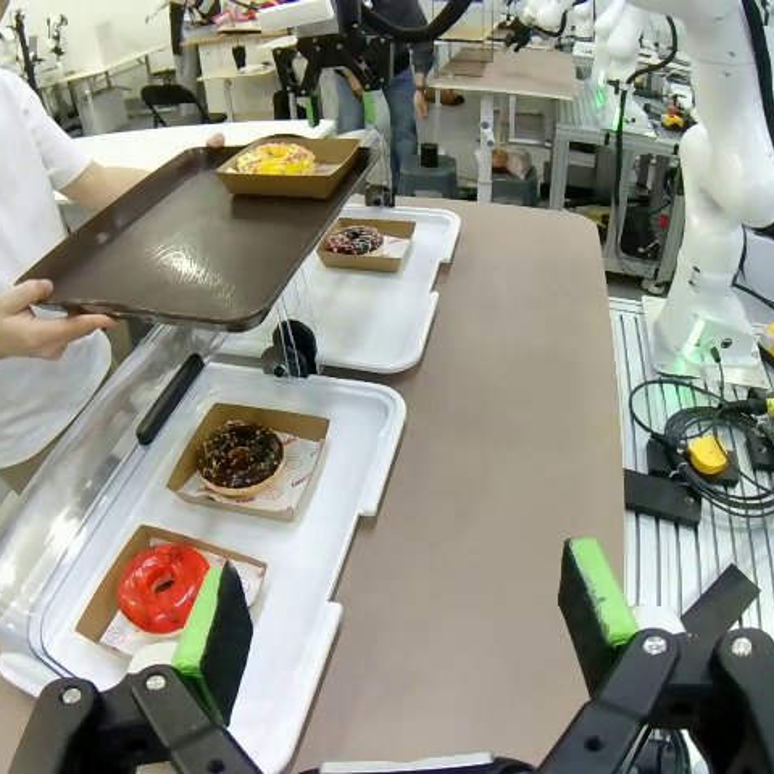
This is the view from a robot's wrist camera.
Where would you grab the red donut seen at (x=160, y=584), its right or left side, to pull it out toward the nearest side edge of the image?
=> left
In a vertically flipped version of this photo, is the red donut on the right or left?
=> left
